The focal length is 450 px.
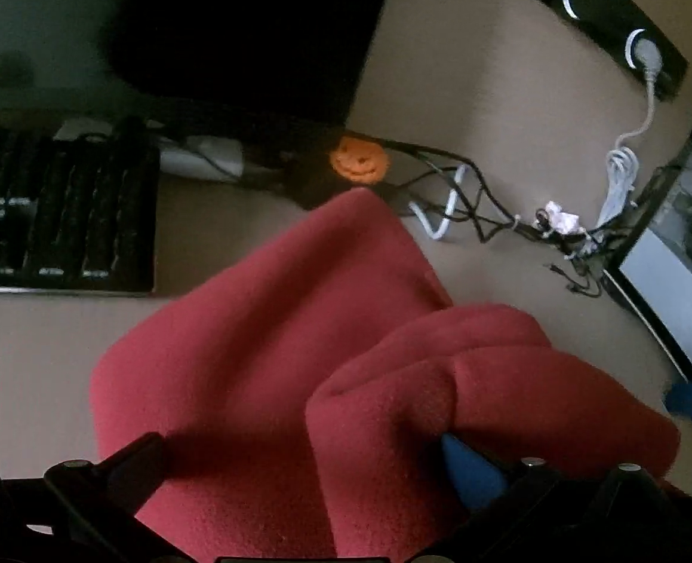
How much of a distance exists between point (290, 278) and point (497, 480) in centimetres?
10.3

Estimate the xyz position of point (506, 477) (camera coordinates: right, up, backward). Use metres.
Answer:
(0.042, -0.048, -0.099)

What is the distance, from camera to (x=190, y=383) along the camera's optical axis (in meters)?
0.130

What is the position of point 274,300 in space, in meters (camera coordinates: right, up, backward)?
(-0.026, -0.007, -0.162)

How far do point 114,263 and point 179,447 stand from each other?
156 mm

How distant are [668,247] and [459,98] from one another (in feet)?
1.170

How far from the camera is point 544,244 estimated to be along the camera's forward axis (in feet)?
1.901

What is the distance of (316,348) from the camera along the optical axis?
0.154m

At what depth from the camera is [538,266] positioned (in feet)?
1.725

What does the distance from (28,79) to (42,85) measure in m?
0.012

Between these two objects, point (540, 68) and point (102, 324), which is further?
point (540, 68)

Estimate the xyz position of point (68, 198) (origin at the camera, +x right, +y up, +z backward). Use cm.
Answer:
(-17.5, 5.8, -24.2)

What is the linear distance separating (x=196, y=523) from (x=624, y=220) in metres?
0.677

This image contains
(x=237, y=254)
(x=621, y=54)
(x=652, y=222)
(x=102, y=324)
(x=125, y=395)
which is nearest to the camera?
(x=125, y=395)

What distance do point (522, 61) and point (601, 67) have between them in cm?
12.8

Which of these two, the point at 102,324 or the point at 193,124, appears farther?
the point at 193,124

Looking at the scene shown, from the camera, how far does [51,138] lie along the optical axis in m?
0.260

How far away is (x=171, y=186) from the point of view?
1.181ft

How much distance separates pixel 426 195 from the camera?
0.502 meters

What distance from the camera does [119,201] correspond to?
0.850 ft

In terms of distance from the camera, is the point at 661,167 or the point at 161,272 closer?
the point at 161,272

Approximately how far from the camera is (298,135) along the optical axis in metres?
0.312

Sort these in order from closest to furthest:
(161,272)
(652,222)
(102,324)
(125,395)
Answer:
(125,395)
(102,324)
(161,272)
(652,222)
